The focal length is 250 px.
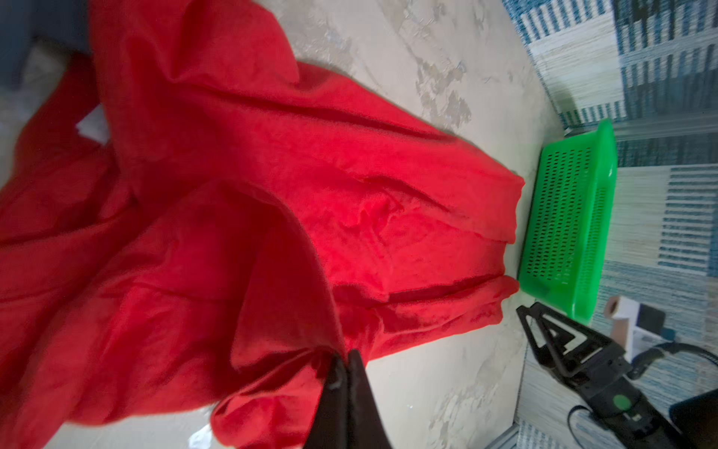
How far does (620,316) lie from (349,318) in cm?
37.8

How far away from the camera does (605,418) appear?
306 millimetres

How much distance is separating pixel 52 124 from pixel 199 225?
7.1cm

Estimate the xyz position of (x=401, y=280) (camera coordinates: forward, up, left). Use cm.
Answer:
(28.7, -6.7, -6.3)

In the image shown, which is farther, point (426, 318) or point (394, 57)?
point (426, 318)

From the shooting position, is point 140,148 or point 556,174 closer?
point 140,148

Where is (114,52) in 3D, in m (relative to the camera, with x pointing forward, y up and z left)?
(0.097, 0.060, 0.090)

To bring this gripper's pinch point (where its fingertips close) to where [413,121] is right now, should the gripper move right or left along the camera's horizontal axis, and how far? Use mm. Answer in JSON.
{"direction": "right", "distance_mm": 71}

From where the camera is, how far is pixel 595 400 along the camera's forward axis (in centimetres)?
30.3

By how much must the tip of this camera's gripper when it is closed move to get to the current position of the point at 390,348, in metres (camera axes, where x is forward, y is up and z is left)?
(0.174, -0.080, -0.048)

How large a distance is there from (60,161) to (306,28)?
16.9cm

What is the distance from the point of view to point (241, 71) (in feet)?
0.437

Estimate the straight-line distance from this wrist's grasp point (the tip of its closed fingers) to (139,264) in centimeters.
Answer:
10.8

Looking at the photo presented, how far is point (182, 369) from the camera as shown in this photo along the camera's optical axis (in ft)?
0.466

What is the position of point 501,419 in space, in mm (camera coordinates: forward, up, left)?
(548, -413, -341)

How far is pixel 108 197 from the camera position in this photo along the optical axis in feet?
0.388

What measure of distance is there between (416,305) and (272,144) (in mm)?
230

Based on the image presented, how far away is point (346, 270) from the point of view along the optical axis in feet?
0.741

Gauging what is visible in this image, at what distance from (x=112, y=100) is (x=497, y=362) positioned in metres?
0.653

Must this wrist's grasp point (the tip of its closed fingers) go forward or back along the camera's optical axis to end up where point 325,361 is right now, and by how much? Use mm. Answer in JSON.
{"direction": "forward", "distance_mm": 29}

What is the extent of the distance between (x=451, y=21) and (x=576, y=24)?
28.7cm

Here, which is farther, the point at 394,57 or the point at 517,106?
the point at 517,106

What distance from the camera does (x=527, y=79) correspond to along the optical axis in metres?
0.462

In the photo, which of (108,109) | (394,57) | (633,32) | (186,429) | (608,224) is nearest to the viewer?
(108,109)

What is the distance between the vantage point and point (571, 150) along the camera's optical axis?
1.602 feet

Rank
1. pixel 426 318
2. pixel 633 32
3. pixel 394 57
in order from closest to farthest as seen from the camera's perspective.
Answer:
pixel 394 57 < pixel 426 318 < pixel 633 32

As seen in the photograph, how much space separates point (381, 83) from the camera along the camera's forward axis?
244 millimetres
